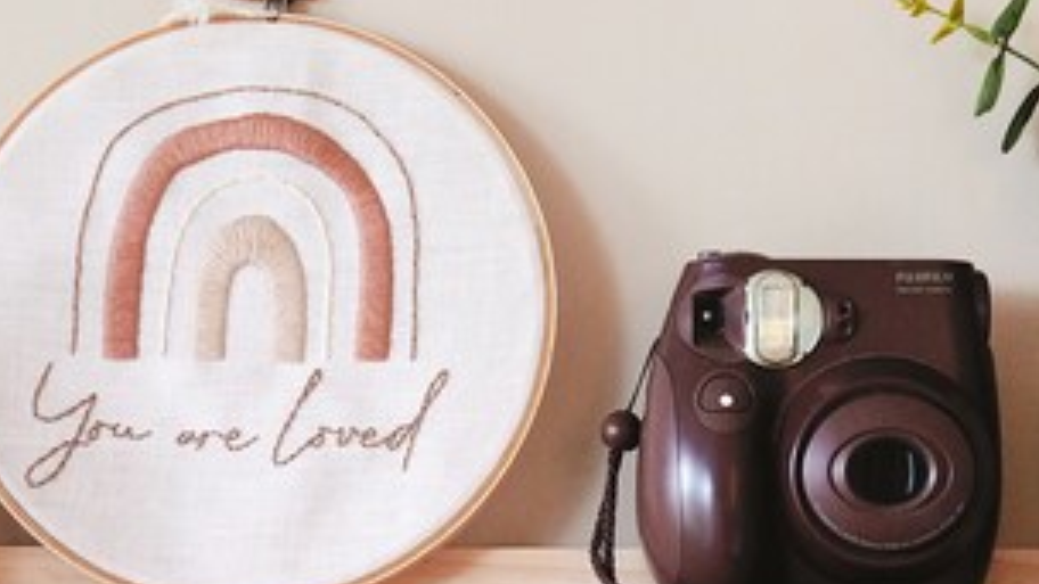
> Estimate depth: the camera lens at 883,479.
720 millimeters
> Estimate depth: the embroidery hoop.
784 millimeters
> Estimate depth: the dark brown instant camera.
719 millimeters
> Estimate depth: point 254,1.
807 millimeters
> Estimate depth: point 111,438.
786 millimeters
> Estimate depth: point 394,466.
785 millimeters
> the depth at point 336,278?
793 millimeters
